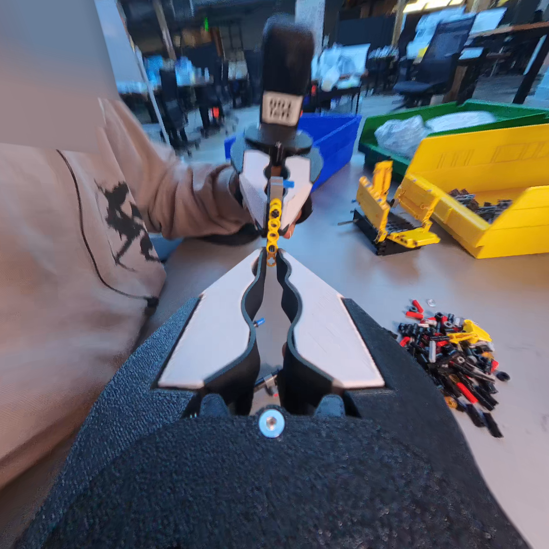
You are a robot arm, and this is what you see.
As far as I can tell, the blue bin at 332,139 is 47.7cm from the camera.
A string stretched from the point at 59,346 to the green bin at 445,119 would measure 77.8cm.
The range from the camera to the point at 170,112 is 306.9cm.
The vector from the blue bin at 332,139 to the point at 312,314 has a length of 50.1cm.
The z-distance from the camera to the point at 254,0 is 482.1cm.
In this image, the depth of the yellow holed beam at 272,228 is roughly 15.1cm.
Along the camera's viewing axis, the green bin at 445,119 is 52.6cm out.
